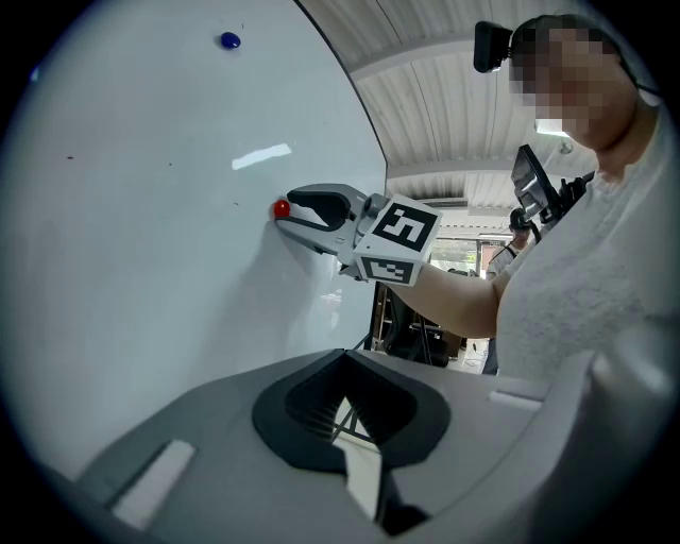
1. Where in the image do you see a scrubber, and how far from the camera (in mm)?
No scrubber visible
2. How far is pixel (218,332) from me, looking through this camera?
151 mm
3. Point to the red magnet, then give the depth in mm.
(282,208), 207 mm
